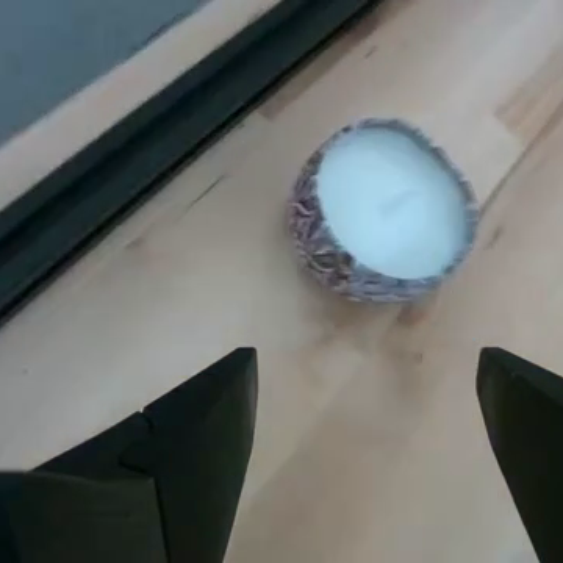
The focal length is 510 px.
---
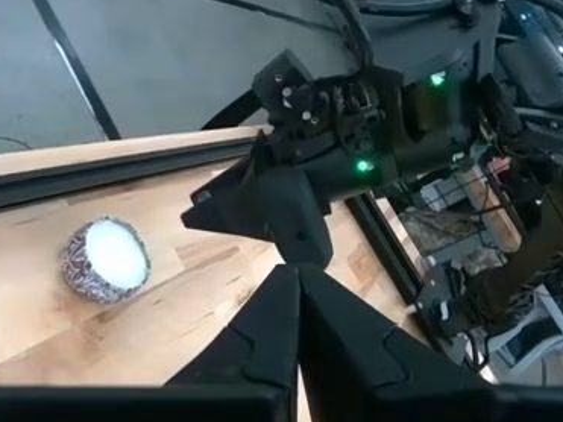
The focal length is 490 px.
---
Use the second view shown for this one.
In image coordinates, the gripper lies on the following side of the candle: right.
